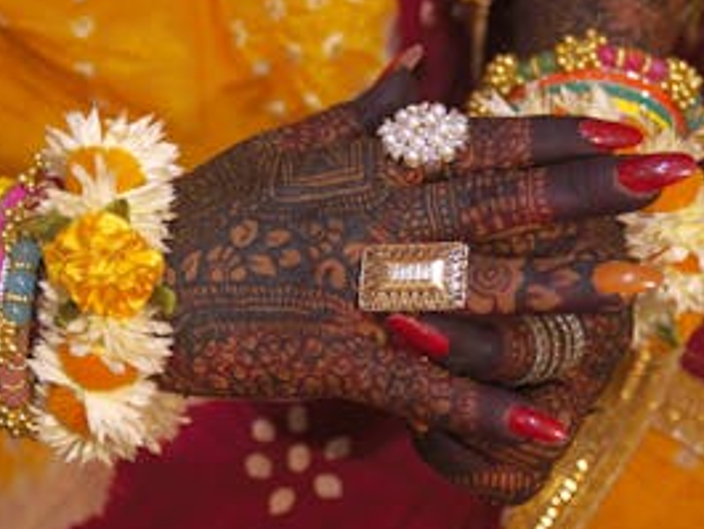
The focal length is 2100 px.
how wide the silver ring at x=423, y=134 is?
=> That'd be about 27 mm.
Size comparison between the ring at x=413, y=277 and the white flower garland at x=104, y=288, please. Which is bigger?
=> Looks like the white flower garland.
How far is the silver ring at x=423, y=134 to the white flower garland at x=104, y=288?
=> Roughly 113 mm.
